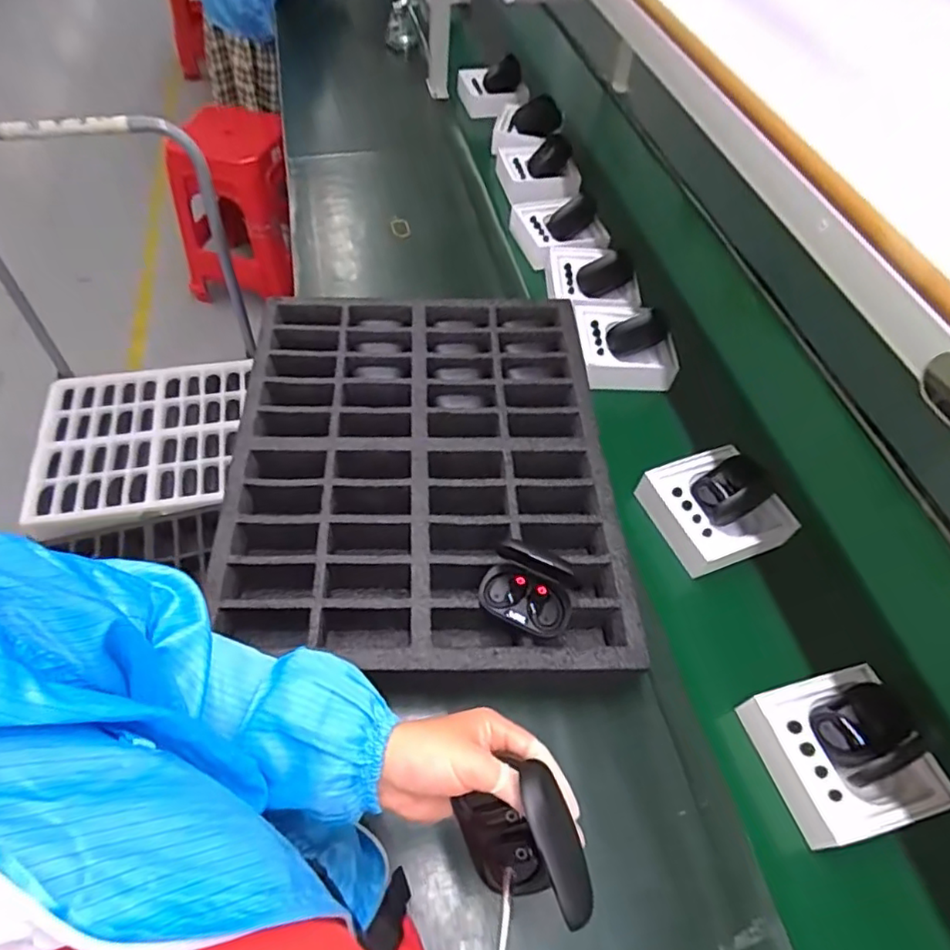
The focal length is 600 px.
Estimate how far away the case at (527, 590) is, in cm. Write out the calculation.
Edge pixels: (481, 578), (570, 617)
True span ≈ 9.3 cm
Apparent span = √((570 − 481)² + (617 − 578)²) = 97 px
Distance = focal length × true span ÷ apparent span = 600 × 9.3 ÷ 97 = 57.5 cm
